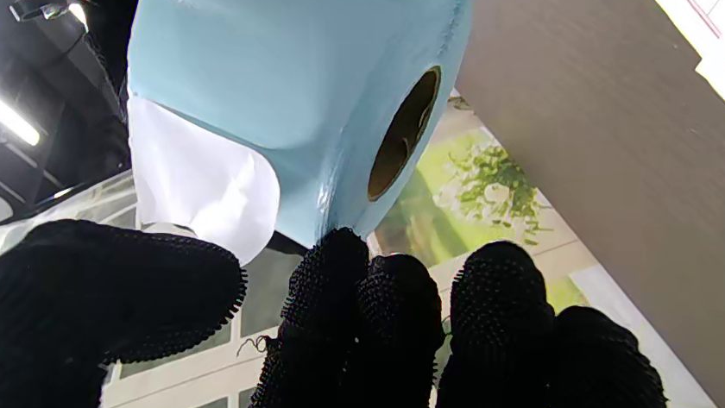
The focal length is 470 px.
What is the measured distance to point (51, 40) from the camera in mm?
3545

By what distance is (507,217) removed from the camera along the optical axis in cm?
58.7

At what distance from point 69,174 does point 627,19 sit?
13.098ft

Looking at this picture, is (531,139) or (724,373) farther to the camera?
(531,139)

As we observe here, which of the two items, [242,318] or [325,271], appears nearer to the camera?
[325,271]

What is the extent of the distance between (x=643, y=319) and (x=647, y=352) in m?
0.033

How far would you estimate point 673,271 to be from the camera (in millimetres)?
366

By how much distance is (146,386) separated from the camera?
567 millimetres

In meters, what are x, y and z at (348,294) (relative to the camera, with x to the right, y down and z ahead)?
(-0.004, 0.024, 0.123)

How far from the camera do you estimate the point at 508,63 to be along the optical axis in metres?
0.514

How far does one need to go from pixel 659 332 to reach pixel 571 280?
0.090m

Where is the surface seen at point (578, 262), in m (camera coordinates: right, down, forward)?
(0.227, 0.063, 0.516)

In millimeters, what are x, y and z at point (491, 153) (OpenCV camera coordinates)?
(178, -68, 682)

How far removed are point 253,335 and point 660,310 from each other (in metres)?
0.431

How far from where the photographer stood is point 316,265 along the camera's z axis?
125 mm

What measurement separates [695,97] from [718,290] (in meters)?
0.137

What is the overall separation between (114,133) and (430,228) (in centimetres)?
418.8

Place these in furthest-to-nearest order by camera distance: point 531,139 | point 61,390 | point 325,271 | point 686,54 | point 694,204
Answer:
point 531,139
point 694,204
point 686,54
point 325,271
point 61,390

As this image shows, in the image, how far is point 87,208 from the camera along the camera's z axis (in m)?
0.975

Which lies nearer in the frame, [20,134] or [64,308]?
[64,308]

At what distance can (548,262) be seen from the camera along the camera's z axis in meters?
0.527

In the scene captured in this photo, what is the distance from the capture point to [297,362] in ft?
0.375

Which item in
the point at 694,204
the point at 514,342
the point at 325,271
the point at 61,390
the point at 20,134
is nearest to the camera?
the point at 61,390
